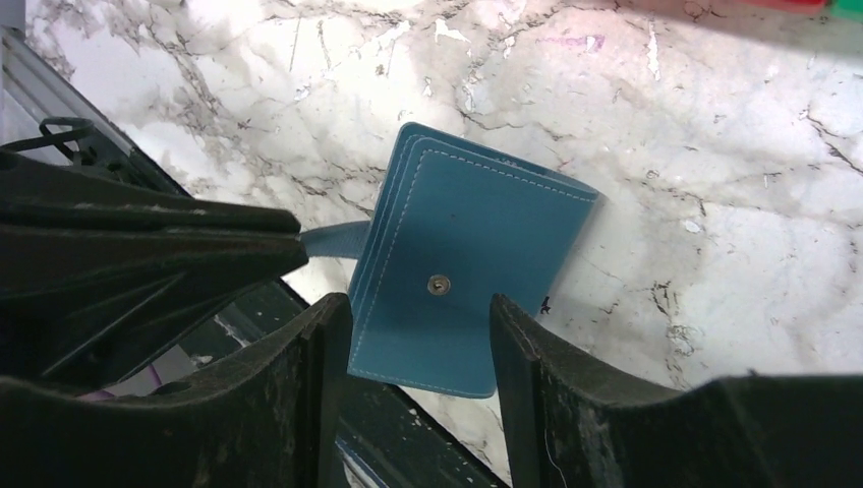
how far is the round metal snap off the gripper centerline, left or right? Right: 0.7 cm
Along the direction of approach, how far does the round metal snap lie ahead of the tips? Approx. 1.6 cm
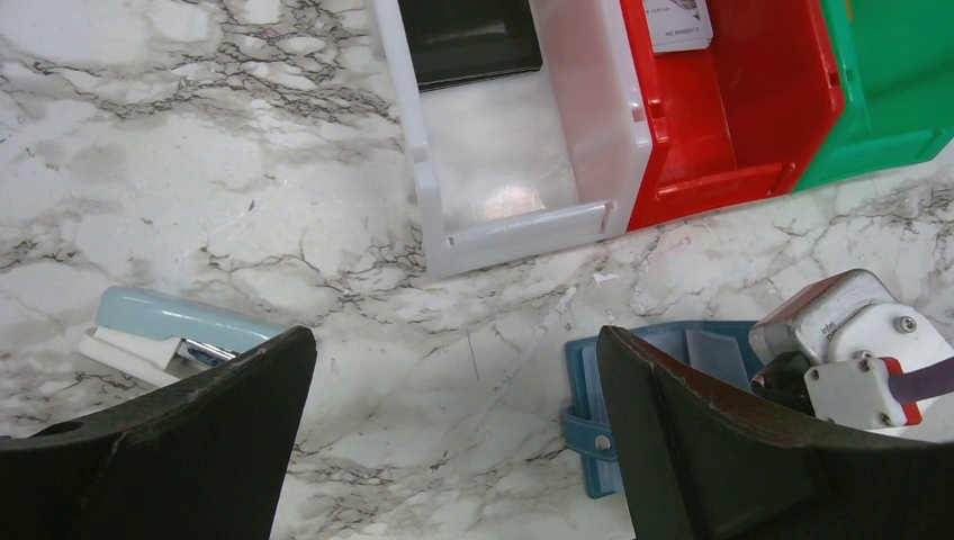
how far is the red bin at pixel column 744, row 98 off the gripper centerline, left or right? Right: 18.3 cm
Along the direction of approach, how far does the white VIP card lie ahead of the tips? Approx. 25.0 cm
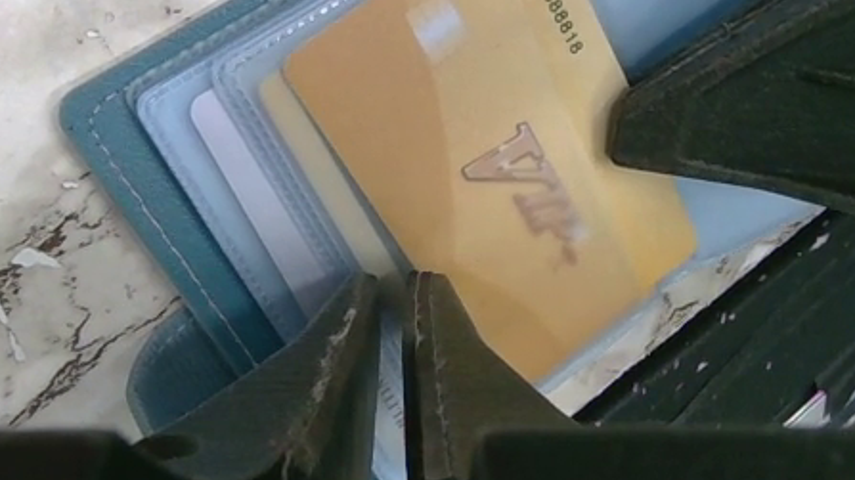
how far is the gold card at pixel column 460, row 85 off the gripper centerline, left or right? Right: 1.2 cm
Along the direction of approach, how far does the gold card at pixel column 460, row 85 lie ahead of the tips? Approx. 2.7 cm
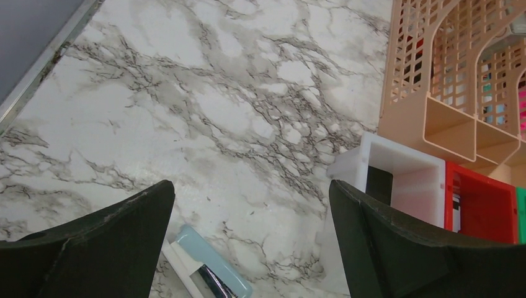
how far is the glossy red plastic bin at pixel column 488, row 198 off the gripper centerline, left or right? Right: 32.4 cm
Along the direction of approach, how far does the white bin at pixel column 417, row 169 lie ahead of the tips? Approx. 12.8 cm
